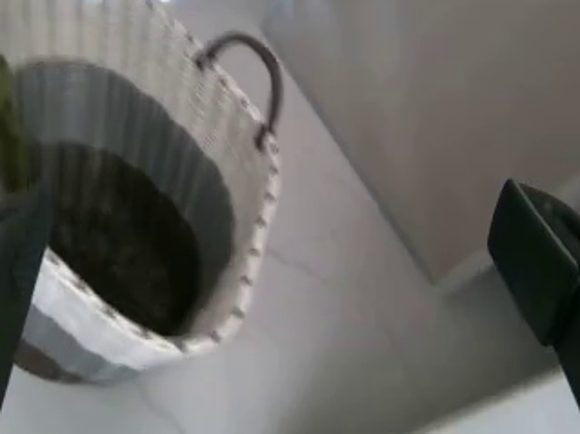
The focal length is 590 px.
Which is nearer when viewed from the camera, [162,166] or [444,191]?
[162,166]

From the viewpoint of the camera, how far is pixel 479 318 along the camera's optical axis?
1248 millimetres

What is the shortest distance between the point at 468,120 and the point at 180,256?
0.588 m

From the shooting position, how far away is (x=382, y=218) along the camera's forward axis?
4.231ft

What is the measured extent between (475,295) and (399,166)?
1.036 feet

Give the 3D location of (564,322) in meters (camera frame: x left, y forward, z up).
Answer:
(-0.076, 0.173, -0.030)

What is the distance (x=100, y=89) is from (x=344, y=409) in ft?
2.173

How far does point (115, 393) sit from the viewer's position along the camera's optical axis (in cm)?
88.2

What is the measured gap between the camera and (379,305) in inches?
46.16

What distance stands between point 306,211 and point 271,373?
0.353 m

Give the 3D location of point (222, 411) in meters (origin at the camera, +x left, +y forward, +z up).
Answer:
(0.110, 0.942, -0.313)

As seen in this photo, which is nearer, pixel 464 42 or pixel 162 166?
pixel 162 166

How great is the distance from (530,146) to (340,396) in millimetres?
538

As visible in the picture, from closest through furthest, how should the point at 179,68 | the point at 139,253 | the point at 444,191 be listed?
the point at 179,68 < the point at 139,253 < the point at 444,191

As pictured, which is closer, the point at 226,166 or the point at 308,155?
the point at 226,166

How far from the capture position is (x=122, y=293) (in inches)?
36.18

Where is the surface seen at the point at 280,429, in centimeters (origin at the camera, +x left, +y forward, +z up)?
(1.7, 96.6, -34.7)

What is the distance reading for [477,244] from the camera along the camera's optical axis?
116.3 centimetres

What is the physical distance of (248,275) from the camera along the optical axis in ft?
1.833

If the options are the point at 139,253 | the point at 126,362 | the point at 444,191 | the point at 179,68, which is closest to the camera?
the point at 126,362

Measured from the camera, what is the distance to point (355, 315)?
1.137 meters

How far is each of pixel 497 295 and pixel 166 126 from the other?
84.1 cm

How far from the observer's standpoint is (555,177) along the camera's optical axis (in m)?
1.025
